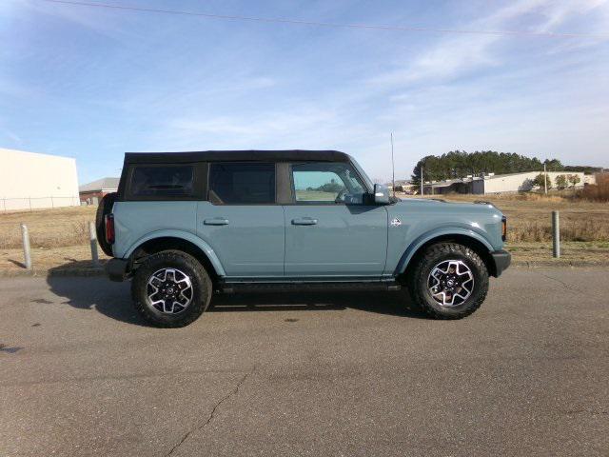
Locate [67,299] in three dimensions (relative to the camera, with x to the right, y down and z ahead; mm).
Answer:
(-3492, 1043, 6633)

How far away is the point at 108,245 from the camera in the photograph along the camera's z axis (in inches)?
210

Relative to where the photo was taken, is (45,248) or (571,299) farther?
(45,248)

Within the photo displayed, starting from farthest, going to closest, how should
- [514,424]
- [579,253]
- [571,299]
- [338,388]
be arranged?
[579,253], [571,299], [338,388], [514,424]

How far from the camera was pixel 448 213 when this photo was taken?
5.09m

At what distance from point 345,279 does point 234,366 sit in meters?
1.72

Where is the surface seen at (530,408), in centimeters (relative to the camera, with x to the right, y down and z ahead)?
(155, 124, 310)

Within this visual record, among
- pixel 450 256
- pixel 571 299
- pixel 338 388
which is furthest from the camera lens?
pixel 571 299

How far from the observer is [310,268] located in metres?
5.08

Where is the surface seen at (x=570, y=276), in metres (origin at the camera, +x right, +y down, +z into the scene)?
(4.36, 0.79, 7.39)

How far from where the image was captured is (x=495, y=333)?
15.2 feet

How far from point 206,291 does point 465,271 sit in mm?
2899

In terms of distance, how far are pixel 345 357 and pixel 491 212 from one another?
2.46m

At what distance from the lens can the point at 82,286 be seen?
24.7 feet

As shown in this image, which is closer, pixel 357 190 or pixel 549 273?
pixel 357 190

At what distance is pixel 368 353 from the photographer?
13.6 ft

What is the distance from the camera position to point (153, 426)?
2986mm

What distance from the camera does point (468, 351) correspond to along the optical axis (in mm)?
4141

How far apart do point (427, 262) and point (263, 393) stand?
247 centimetres

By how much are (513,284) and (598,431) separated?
4377 millimetres

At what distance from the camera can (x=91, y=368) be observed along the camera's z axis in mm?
3963

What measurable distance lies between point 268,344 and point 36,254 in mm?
8824

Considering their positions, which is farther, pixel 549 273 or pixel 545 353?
pixel 549 273
